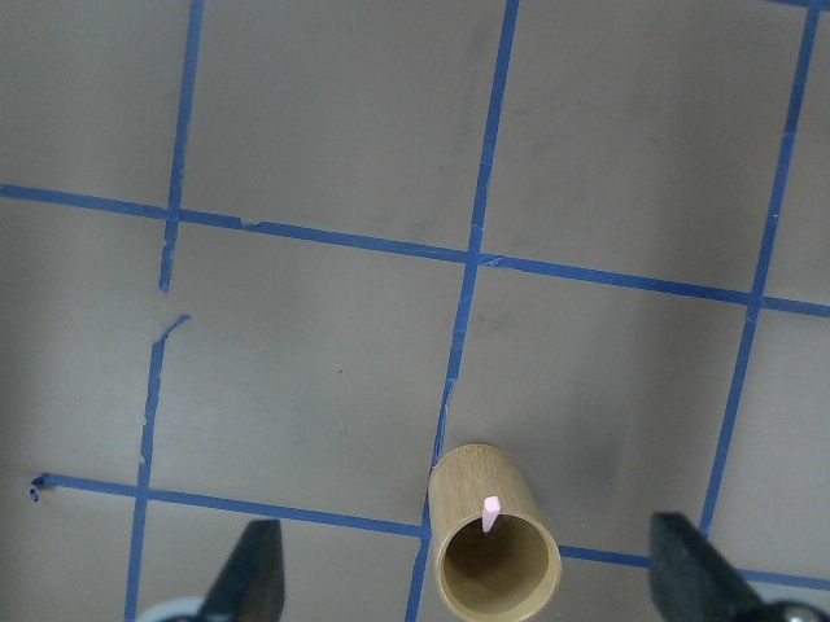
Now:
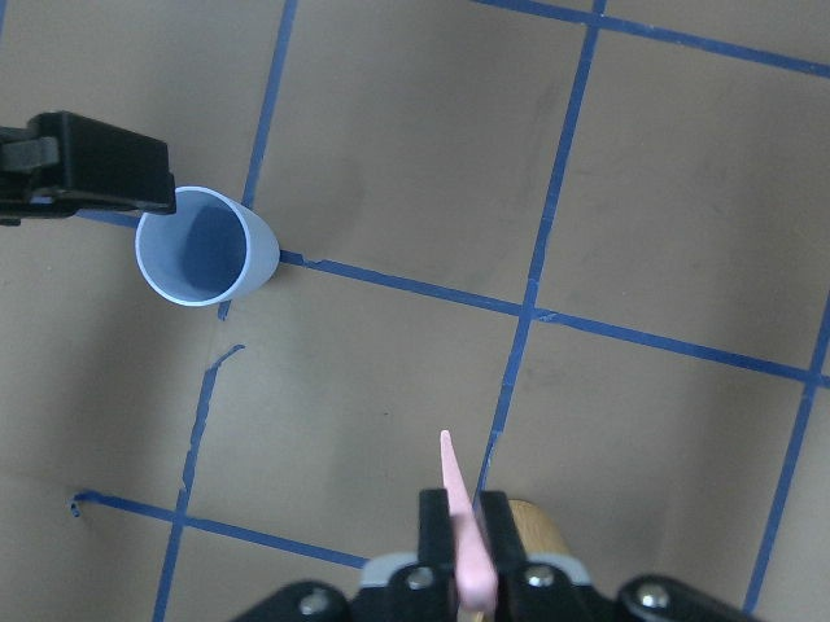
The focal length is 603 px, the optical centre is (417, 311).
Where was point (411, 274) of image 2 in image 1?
[354, 228]
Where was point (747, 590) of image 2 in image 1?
[703, 508]
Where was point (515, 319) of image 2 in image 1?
[461, 266]
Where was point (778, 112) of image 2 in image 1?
[709, 36]
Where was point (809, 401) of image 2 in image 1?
[753, 323]
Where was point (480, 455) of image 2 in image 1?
[437, 403]
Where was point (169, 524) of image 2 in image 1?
[132, 499]
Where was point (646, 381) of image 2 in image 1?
[594, 317]
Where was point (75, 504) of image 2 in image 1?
[34, 489]
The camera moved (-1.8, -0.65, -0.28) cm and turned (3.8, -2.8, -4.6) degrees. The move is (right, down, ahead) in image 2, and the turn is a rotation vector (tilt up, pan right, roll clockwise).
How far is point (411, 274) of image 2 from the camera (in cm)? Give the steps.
In image 1: (354, 228)
Lens distortion: small
Corrected for the turn = (354, 228) rotated by (-3.8, 2.8, 4.6) degrees = (389, 265)
Parallax in x = 389 - 411 = -22 px
Pixels from centre = 389 - 417 = -28 px
Depth = (focal length * move right - pixels from centre * move ahead) / parallax = (603 * (-1.8) - (-28) * (-0.28)) / (-22) = (-1085.4 - 7.84) / (-22) = -1093.24 / (-22) = 49.7 cm
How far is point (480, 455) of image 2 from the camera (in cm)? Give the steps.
In image 1: (437, 403)
Lens distortion: small
Corrected for the turn = (437, 403) rotated by (-3.8, 2.8, 4.6) degrees = (458, 447)
Parallax in x = 458 - 480 = -22 px
Pixels from centre = 458 - 417 = 41 px
Depth = (focal length * move right - pixels from centre * move ahead) / parallax = (603 * (-1.8) - 41 * (-0.28)) / (-22) = (-1085.4 - (-11.48)) / (-22) = -1073.92 / (-22) = 48.8 cm
